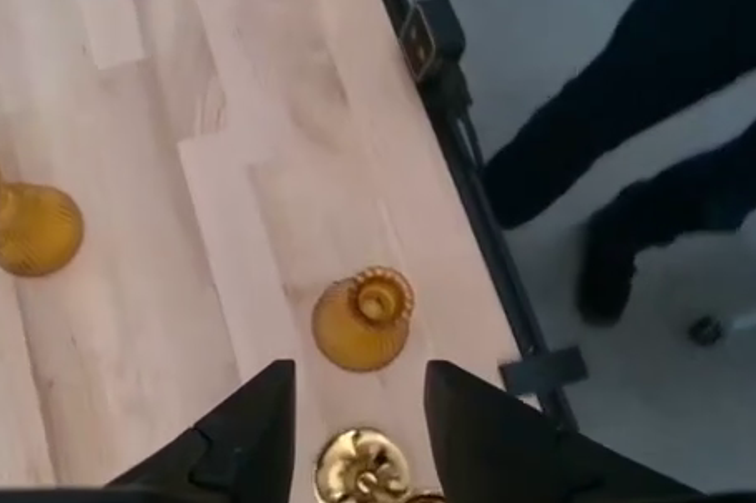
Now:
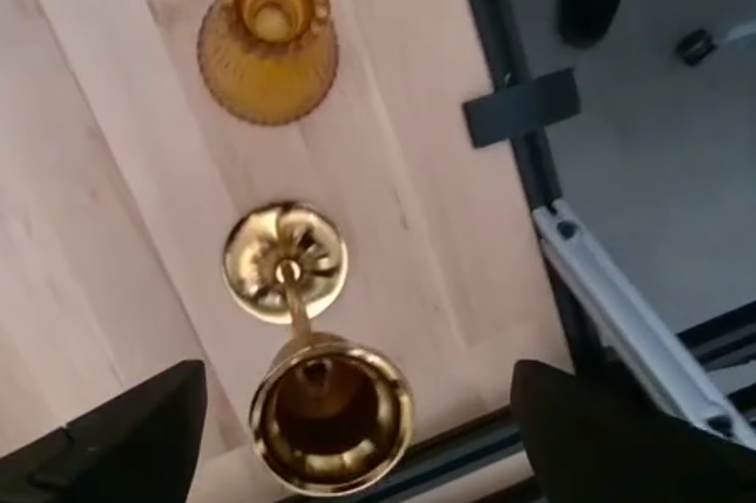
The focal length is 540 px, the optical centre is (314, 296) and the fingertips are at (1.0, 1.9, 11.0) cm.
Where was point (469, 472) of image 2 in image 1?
out of view
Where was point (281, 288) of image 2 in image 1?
[362, 497]
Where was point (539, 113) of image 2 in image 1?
[557, 376]
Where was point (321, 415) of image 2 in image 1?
out of view
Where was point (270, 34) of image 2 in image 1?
[370, 314]
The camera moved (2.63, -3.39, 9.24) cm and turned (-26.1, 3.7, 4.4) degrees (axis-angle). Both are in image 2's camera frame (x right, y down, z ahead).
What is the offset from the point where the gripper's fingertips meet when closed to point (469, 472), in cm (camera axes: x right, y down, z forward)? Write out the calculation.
Match in image 1: out of view, so can't triangulate
Estimated depth ~ 31.7 cm
Right of the camera = (x - centre x) * depth / focal length = (469 - 314) * 31.7 / 540 = 9.1 cm
Down from the camera = (y - centre y) * depth / focal length = (472 - 296) * 31.7 / 540 = 10.3 cm
From the fingertips = (right, down, depth) - fingertips = (9.1, 10.3, 31.7) - (1.0, 1.9, 11.0) = (8.1, 8.4, 20.7) cm
Between the fingers? no
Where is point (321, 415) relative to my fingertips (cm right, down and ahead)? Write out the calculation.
Match in image 1: out of view, so can't triangulate
Estimated depth ~ 11.9 cm
Right of the camera = (x - centre x) * depth / focal length = (321 - 314) * 11.9 / 540 = 0.2 cm
Down from the camera = (y - centre y) * depth / focal length = (415 - 296) * 11.9 / 540 = 2.6 cm
From the fingertips = (right, down, depth) - fingertips = (0.2, 2.6, 11.9) - (1.0, 1.9, 11.0) = (-0.8, 0.7, 0.9) cm
Between the fingers? maybe
